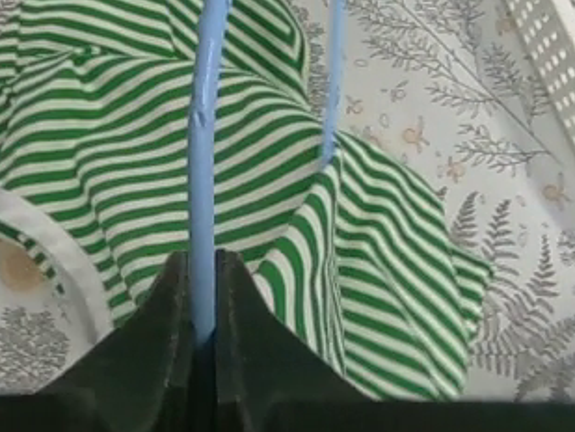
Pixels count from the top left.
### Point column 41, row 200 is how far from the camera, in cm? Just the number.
37.9

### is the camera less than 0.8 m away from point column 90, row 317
yes

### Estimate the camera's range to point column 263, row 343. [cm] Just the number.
9.5

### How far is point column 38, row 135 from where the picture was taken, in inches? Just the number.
15.3

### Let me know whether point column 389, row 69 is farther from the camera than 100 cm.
no

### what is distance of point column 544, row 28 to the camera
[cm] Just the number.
41.1

